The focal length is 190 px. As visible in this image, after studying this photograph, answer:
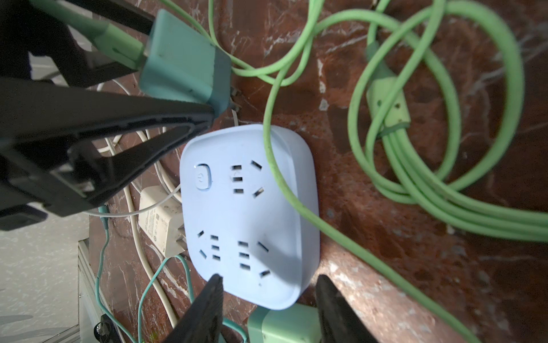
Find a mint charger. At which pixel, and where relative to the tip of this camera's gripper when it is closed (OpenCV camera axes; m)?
(284,325), offset (0.012, 0.032, 0.017)

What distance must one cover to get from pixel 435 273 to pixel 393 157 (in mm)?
54

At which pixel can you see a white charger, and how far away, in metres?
(159, 213), 0.183 metres

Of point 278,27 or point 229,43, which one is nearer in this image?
point 278,27

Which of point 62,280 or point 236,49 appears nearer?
point 236,49

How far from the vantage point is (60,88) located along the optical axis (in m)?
0.07

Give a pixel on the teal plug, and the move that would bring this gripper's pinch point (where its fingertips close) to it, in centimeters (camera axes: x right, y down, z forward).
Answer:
(180, 59), offset (-4.4, -10.6, 0.7)

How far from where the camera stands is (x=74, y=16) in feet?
0.30

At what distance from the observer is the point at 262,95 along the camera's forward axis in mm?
136

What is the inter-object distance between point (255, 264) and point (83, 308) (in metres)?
0.69

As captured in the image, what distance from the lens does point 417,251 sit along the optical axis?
0.298 ft

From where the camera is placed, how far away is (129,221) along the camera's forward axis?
296 millimetres

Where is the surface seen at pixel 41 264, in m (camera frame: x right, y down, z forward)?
(-0.556, 0.212, 0.473)

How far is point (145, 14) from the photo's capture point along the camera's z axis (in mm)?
112

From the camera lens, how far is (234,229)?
117 millimetres

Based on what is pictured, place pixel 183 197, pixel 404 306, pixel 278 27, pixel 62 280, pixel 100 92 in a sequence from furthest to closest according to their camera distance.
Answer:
pixel 62 280 → pixel 183 197 → pixel 278 27 → pixel 404 306 → pixel 100 92

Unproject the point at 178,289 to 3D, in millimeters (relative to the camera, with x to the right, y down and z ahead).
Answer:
(-103, 127, 224)

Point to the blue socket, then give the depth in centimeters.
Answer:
[245, 213], 11.1 centimeters

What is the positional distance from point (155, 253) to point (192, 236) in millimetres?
153

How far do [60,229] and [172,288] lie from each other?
462mm

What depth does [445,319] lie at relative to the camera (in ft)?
0.26
